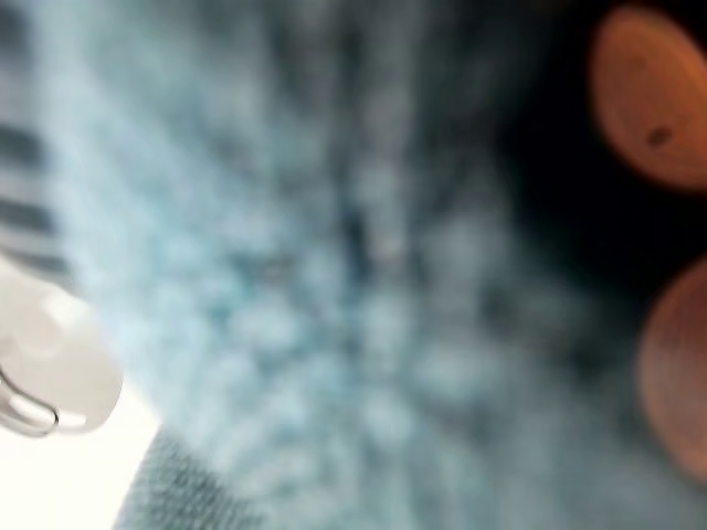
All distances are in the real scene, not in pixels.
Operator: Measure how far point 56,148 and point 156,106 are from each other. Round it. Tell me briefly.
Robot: It comes to 0.03 m.
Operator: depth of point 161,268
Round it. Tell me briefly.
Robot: Maybe 0.07 m.
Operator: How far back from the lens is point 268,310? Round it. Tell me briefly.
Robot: That's 0.06 m.
